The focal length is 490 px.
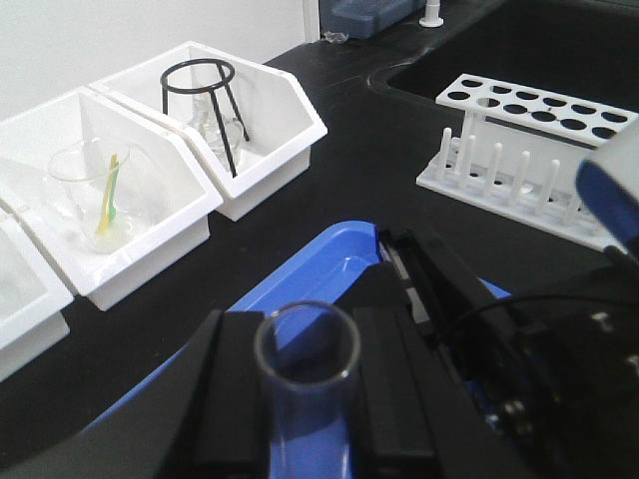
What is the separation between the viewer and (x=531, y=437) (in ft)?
0.46

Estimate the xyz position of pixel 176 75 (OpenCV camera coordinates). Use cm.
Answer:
(-15.9, -17.0, 58.9)

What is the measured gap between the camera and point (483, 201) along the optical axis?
0.54 m

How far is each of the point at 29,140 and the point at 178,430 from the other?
0.57m

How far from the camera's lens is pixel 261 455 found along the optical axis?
0.258 feet

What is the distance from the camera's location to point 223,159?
0.56 meters

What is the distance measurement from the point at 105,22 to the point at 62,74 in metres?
0.09

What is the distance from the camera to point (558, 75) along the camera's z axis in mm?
1041

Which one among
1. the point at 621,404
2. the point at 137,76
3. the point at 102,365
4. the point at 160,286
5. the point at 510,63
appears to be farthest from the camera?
the point at 510,63

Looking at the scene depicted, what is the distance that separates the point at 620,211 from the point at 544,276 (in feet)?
1.19

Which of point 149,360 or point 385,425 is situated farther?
point 149,360

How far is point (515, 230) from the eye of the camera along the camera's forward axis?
1.696 feet

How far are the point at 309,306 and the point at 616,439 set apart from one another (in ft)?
0.28

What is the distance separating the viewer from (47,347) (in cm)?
43.6

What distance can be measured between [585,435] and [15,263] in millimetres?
428

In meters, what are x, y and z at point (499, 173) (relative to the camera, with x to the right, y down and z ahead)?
(0.202, -0.047, 0.527)

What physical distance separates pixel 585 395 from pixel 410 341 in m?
0.06

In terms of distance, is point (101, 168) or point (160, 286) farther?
point (101, 168)

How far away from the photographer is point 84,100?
565 millimetres

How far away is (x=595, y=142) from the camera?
1.514 ft

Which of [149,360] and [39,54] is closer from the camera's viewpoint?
[149,360]

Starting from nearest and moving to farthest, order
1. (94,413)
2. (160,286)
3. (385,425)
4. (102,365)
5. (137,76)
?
(385,425) → (94,413) → (102,365) → (160,286) → (137,76)

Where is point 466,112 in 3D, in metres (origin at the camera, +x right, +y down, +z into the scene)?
(0.166, -0.111, 0.522)
